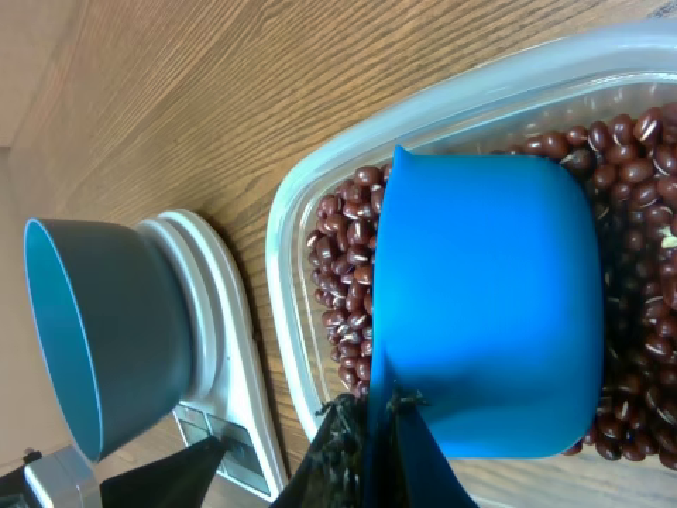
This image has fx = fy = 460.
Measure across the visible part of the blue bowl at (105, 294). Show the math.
Real size ≈ 13.7 cm
Opposite edges: (86, 221), (139, 432)
Size in pixels = √((139 − 86)² + (432 − 221)²) = 218 px
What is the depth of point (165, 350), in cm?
28.4
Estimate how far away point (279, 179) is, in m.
0.28
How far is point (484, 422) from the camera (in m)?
0.09
